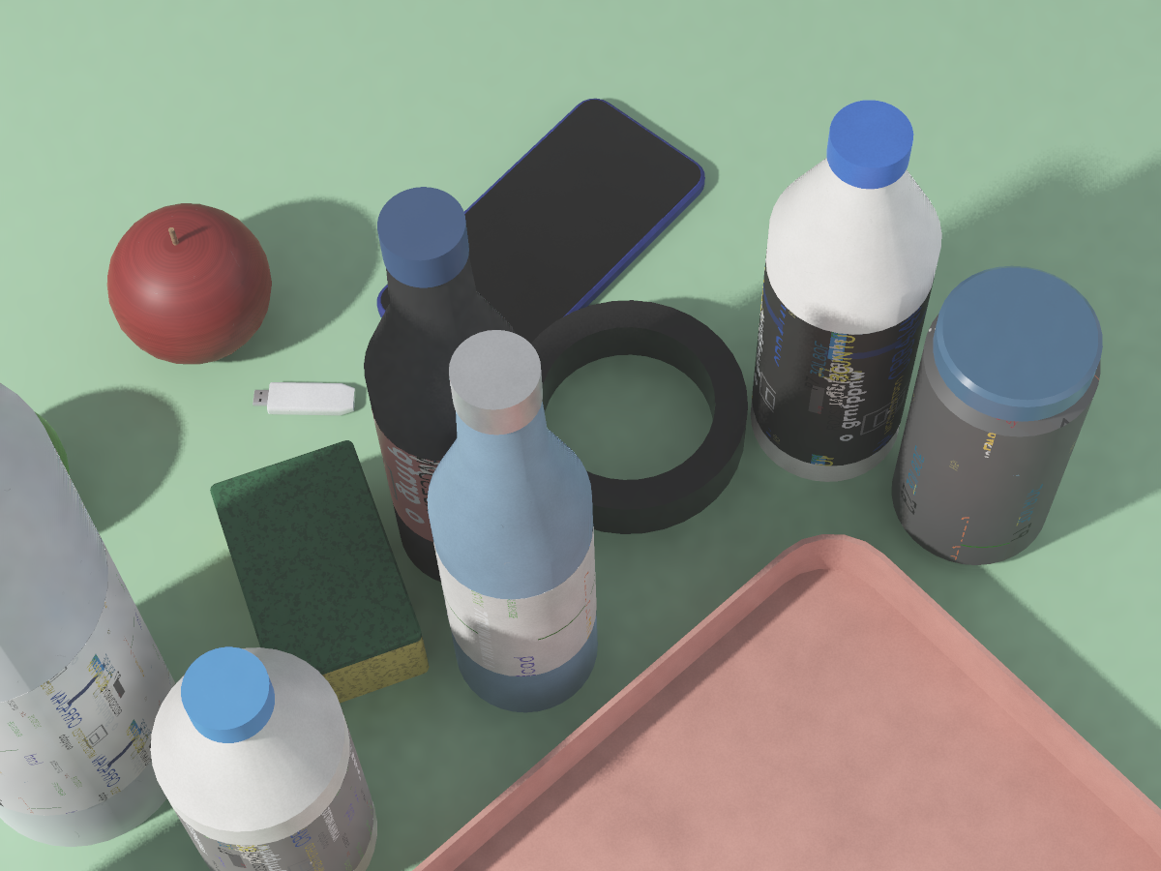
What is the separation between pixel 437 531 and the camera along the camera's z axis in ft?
2.493

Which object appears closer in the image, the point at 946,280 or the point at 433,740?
the point at 433,740

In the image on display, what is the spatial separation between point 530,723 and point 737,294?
0.746 feet

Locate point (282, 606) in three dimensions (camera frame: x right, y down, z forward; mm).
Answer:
(-121, 69, 856)

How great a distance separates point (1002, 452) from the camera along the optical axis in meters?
0.807

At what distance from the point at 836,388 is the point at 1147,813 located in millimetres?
205

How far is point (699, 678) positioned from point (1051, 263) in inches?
10.42

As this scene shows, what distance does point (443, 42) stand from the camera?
104.3 cm

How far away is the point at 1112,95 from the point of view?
1.019m

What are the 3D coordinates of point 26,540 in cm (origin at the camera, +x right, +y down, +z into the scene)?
(-17.2, 3.3, 65.7)

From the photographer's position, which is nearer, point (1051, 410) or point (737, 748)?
point (1051, 410)

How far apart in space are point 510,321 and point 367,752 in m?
0.209

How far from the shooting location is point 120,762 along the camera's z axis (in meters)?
0.803

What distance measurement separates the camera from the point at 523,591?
2.522 feet

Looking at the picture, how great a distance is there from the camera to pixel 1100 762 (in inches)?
32.52

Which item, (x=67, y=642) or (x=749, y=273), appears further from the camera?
(x=749, y=273)

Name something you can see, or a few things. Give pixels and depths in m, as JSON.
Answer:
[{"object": "phone", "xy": [574, 215], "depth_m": 0.983}, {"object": "sponge", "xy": [321, 570], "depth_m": 0.863}]

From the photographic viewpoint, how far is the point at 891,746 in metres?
0.861
